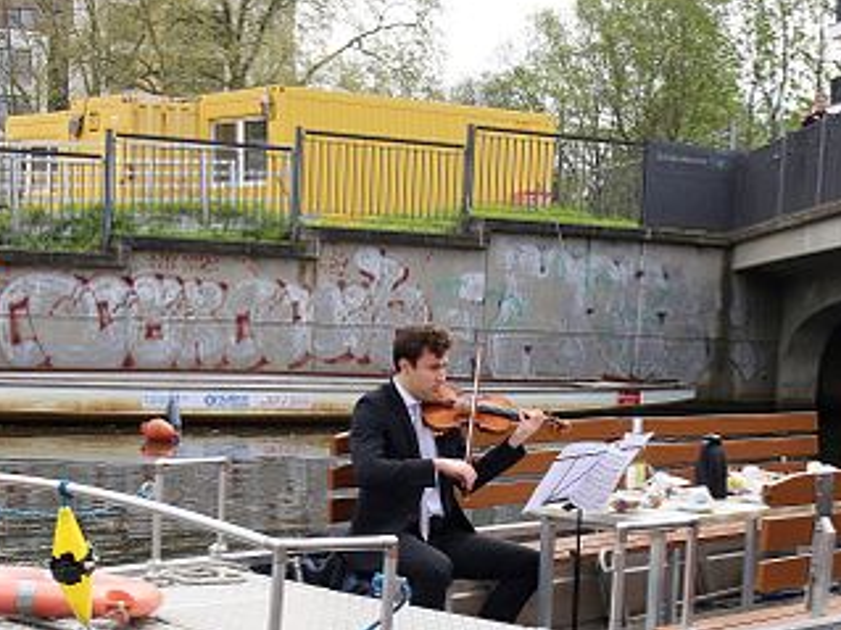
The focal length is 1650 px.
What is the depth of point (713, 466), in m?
8.17
